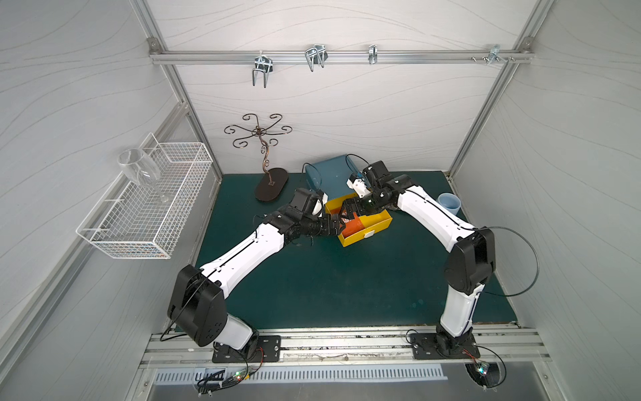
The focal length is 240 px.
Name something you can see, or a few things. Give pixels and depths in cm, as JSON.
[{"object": "brown metal jewelry stand", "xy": [272, 181], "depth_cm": 117.0}]
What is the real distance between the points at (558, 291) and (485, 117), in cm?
75.1
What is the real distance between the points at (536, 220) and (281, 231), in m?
0.805
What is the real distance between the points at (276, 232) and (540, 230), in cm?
81.5
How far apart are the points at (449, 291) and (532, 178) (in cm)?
51.1
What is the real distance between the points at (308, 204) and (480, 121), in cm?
85.1
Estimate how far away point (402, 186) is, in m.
0.632
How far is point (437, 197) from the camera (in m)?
1.045
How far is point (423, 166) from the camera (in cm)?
116.6
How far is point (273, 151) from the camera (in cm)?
117.6
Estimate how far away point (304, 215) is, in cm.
65.2
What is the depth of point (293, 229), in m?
0.589
